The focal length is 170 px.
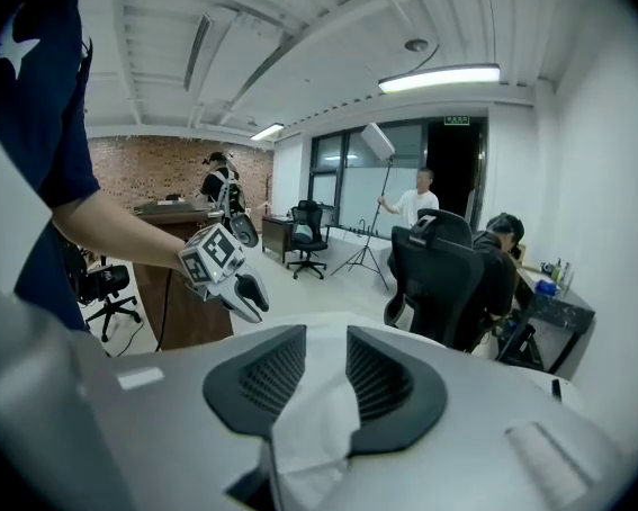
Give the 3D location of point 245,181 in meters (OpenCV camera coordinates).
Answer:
(-1.945, -1.913, 4.065)

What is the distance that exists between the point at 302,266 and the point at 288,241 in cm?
45.7

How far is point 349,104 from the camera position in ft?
7.62

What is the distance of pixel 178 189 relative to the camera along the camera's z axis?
10.018ft

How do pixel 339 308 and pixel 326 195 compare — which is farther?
pixel 326 195

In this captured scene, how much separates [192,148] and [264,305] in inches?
179.18

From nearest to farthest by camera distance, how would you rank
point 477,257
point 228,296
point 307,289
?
point 228,296 → point 477,257 → point 307,289

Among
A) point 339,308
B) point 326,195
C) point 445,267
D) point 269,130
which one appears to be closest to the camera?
point 445,267

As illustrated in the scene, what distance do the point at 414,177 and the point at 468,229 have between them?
2279mm

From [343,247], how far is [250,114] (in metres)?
3.29

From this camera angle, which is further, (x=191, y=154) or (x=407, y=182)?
(x=191, y=154)

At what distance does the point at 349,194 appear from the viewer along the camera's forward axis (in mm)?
3211

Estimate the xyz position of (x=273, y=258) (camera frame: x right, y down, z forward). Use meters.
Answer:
(-0.833, 0.055, 3.104)

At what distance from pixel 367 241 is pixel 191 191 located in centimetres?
395.0

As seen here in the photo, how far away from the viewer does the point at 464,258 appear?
0.48 meters

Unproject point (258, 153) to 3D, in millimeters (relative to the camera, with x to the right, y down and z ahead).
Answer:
(-1677, -2726, 4028)

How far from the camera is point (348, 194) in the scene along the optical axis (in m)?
3.23

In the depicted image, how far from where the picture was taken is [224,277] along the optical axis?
27.9cm

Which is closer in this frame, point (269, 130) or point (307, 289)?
point (307, 289)

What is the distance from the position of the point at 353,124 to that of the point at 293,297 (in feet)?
10.51

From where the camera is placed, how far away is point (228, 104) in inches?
86.19

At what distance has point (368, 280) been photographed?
2325mm

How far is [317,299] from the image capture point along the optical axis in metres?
1.99
